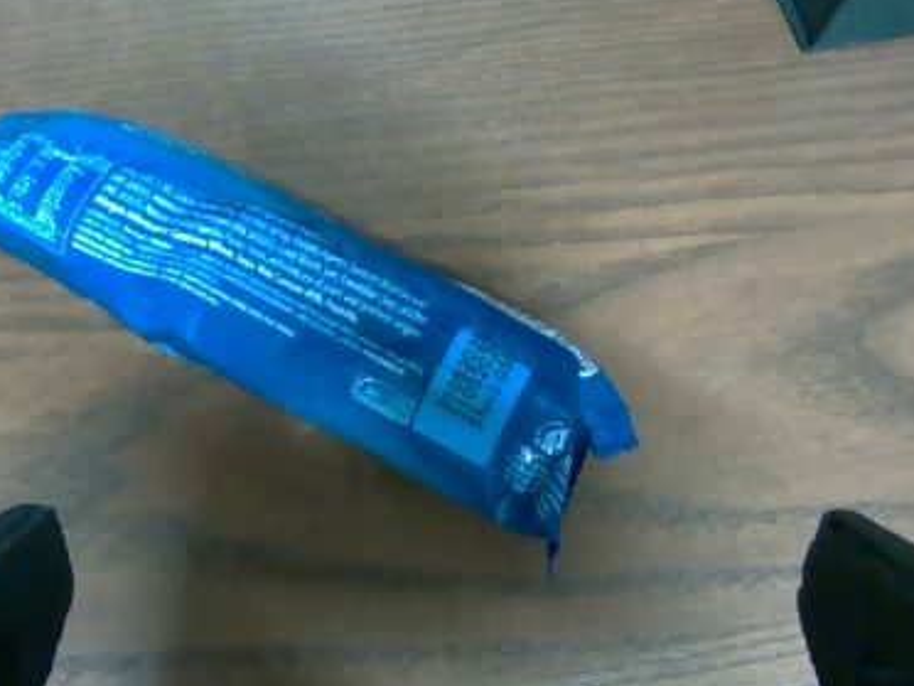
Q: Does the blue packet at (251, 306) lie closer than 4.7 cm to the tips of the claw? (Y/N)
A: N
